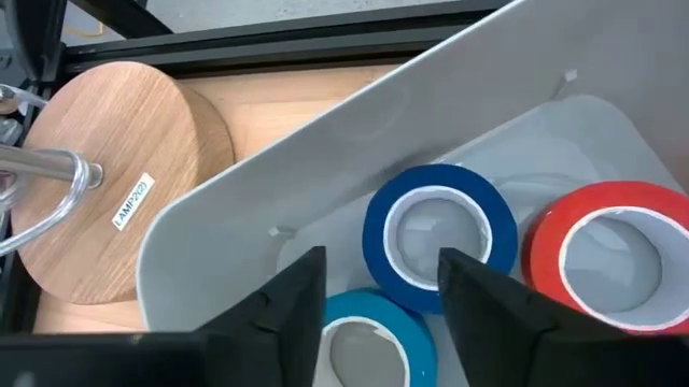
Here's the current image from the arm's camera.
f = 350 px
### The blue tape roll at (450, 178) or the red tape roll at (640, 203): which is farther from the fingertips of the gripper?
the red tape roll

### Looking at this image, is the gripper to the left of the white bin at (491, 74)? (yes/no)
yes

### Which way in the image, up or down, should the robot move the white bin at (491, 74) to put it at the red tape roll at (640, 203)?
down

